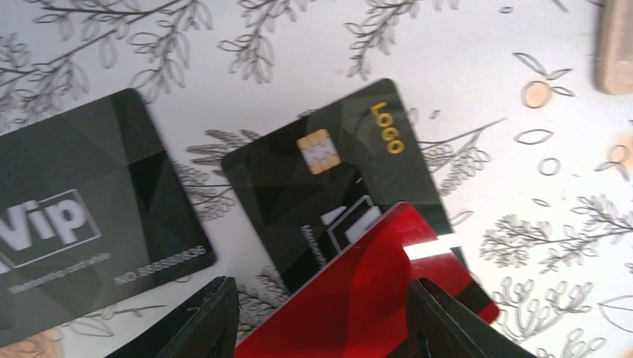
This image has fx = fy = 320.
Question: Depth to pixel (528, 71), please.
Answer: approximately 3.6 inches

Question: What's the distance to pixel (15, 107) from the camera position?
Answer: approximately 3.2 inches

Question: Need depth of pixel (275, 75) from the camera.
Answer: approximately 3.4 inches

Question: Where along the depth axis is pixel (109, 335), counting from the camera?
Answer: approximately 3.8 inches

